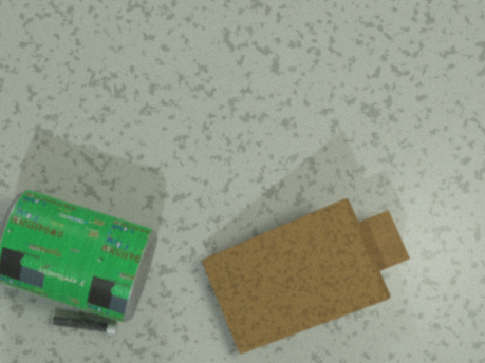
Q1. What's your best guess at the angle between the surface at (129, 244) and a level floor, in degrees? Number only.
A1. 32

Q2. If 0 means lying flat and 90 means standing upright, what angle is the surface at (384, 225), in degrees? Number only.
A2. 0

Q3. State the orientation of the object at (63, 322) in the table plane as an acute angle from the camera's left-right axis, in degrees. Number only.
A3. 7

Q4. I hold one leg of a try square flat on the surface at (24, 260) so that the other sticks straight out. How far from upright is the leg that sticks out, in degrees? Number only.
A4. 24

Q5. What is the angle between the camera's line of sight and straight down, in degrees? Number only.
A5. 9

